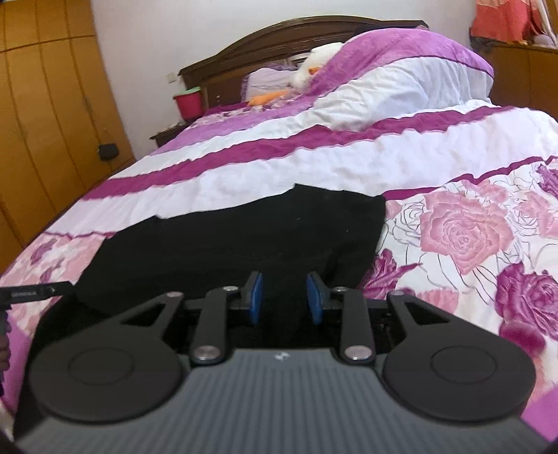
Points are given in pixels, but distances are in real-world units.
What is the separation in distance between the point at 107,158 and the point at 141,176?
1826 millimetres

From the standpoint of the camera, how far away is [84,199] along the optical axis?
0.79 meters

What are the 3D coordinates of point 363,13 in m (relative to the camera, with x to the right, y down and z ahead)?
(0.654, -1.618, 1.542)

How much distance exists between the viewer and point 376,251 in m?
0.23

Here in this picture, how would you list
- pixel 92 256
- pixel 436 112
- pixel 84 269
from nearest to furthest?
1. pixel 84 269
2. pixel 92 256
3. pixel 436 112

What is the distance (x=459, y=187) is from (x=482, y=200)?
37mm

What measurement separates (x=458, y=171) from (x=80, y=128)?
2.69 metres

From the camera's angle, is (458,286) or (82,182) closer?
(458,286)

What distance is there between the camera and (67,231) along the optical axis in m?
0.56

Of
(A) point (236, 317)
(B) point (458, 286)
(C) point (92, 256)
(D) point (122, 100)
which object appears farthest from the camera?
(D) point (122, 100)

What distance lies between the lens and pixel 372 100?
64.0 cm

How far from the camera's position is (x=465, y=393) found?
0.111 ft

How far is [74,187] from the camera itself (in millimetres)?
1716

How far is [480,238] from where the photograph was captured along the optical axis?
0.20 meters

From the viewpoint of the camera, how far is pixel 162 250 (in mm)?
328

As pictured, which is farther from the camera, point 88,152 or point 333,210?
point 88,152

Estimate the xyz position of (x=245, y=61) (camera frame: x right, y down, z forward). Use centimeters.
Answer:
(-30.7, -126.8, 187.1)

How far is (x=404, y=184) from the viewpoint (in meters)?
0.31

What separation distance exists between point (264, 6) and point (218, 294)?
2328 millimetres

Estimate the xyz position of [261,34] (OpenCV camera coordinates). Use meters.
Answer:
(-0.173, -1.457, 1.727)

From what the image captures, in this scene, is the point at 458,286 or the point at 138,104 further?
the point at 138,104

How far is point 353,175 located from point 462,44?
91.74 inches

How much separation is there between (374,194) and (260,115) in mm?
1018
